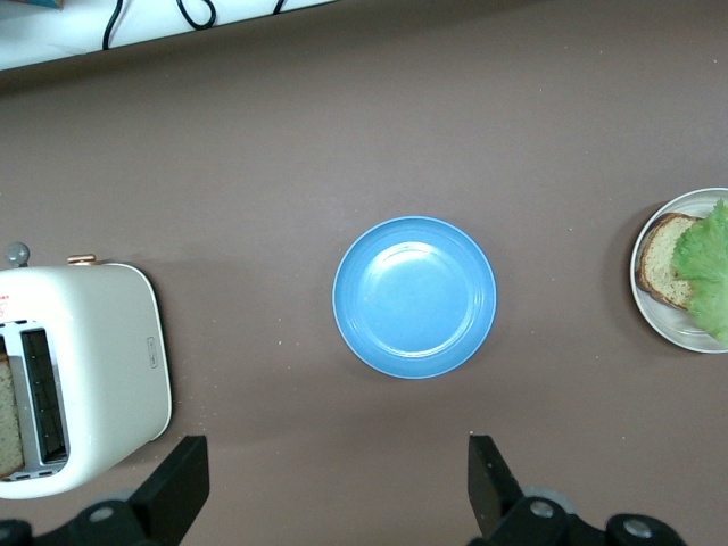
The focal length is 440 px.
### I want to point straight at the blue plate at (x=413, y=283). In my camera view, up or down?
up

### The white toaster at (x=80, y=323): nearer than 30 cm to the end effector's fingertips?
no

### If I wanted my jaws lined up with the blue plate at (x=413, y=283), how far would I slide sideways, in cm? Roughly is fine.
right by 7 cm

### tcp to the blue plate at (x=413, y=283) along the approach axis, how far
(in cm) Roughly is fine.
39 cm

